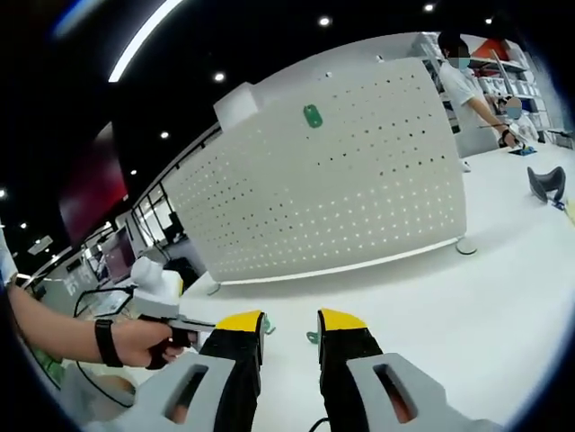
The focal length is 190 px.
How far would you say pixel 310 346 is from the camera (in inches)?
9.54

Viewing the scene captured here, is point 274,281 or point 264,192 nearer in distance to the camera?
point 264,192

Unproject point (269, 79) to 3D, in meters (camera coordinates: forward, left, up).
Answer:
(2.325, 0.319, 2.211)

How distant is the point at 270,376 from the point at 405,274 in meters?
0.282

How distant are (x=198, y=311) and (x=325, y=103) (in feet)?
1.912

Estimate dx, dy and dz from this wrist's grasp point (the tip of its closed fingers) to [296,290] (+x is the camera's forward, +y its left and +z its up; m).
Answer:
(0.271, -0.003, -0.093)

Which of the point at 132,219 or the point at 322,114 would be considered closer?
the point at 322,114

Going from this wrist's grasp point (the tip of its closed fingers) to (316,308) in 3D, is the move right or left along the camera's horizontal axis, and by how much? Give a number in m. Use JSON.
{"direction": "right", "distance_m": 0.037}

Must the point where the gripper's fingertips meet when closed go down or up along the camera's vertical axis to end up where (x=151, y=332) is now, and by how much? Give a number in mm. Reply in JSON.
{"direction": "down", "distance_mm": 75}

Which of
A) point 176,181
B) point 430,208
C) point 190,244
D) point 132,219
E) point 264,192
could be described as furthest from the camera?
point 132,219

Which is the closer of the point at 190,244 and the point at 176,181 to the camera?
the point at 176,181

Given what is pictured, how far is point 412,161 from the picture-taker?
0.268m

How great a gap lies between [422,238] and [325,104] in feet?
1.027

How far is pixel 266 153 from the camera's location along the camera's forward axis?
350 millimetres

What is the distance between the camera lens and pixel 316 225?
37.7cm

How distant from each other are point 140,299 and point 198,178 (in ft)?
1.115

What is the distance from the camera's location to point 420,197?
287 millimetres

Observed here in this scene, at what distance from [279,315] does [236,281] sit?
242 mm

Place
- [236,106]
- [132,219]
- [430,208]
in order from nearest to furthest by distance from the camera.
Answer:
[430,208] < [236,106] < [132,219]

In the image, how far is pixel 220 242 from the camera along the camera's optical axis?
48.9cm

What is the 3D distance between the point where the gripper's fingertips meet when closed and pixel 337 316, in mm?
36

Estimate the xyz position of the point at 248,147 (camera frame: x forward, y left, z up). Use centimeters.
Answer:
(35.6, 8.5, 15.2)

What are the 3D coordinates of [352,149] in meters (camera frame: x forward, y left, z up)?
(0.298, -0.107, 0.125)

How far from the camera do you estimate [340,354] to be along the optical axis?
0.207 feet

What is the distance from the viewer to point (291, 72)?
2197mm

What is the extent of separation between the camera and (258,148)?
0.350 meters

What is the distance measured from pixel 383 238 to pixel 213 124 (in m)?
4.119
